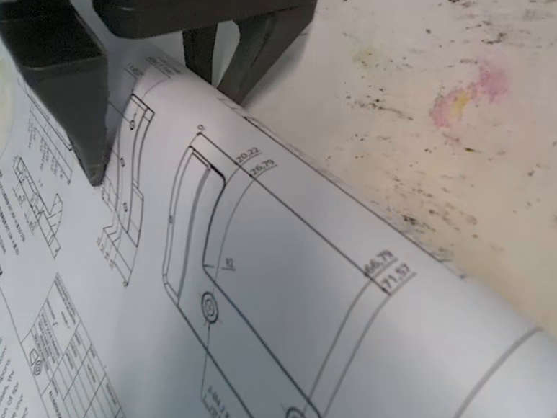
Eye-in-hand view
- farther from lens, the point at (5,410) or the point at (130,114): the point at (5,410)
- range offset the point at (400,20) behind the point at (359,267): 9 centimeters
- nearer to lens (the point at (238,204) / the point at (73,260)): the point at (238,204)
- the point at (70,85) depth value: 13 centimeters
- spatial distance the point at (400,20) to the point at (359,267): 12 centimeters
- the point at (238,204) to the point at (130,114) dist: 6 centimeters
